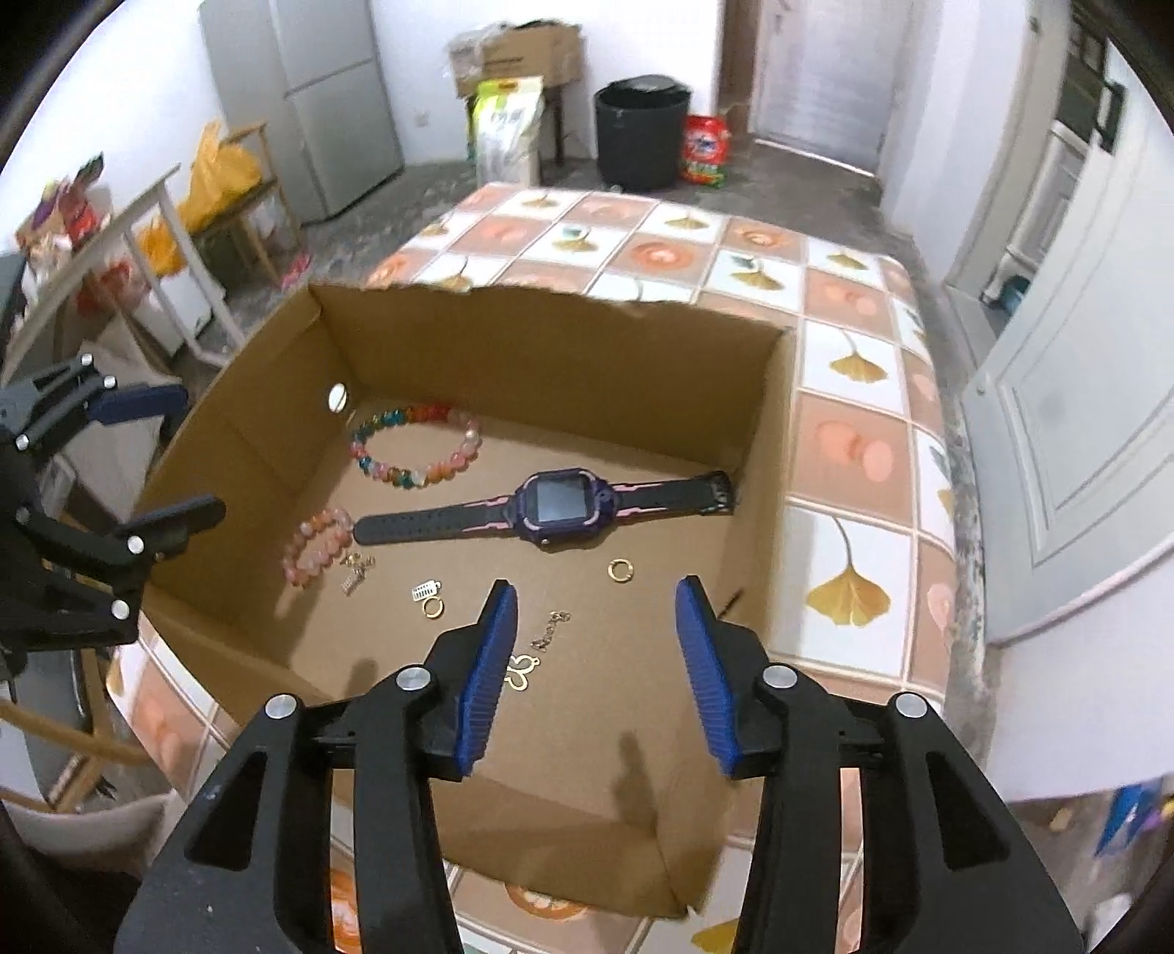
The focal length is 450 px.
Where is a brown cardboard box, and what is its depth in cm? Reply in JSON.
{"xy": [596, 796], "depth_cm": 18.3}
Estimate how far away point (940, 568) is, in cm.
21.9
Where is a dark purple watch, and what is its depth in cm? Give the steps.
Pixel: (556, 505)
Edges: (536, 474), (548, 543)
Apparent span = √((548 - 536)² + (543 - 474)²) = 70 px
Real span ≈ 4.1 cm
Distance = focal length × real span / apparent span = 450 × 4.1 / 70 = 26.4 cm
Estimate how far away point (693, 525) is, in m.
0.26
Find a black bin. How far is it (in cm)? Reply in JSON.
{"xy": [642, 114], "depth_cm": 115.0}
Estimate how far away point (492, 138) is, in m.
1.24
